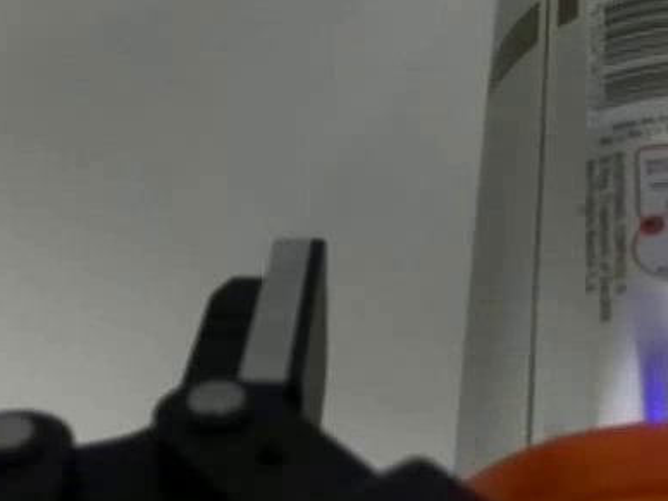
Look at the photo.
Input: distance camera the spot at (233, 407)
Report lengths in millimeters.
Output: Approximately 116 mm.
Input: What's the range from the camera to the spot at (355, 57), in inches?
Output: Roughly 10.5 in from the viewpoint.
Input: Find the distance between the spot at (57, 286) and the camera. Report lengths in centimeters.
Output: Approximately 36.0 cm.
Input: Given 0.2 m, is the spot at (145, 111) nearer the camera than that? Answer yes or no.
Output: No.
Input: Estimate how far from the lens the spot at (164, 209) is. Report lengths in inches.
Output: Maybe 12.7 in.
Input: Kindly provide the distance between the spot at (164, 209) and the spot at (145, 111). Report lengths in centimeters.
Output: The distance is about 3.7 cm.
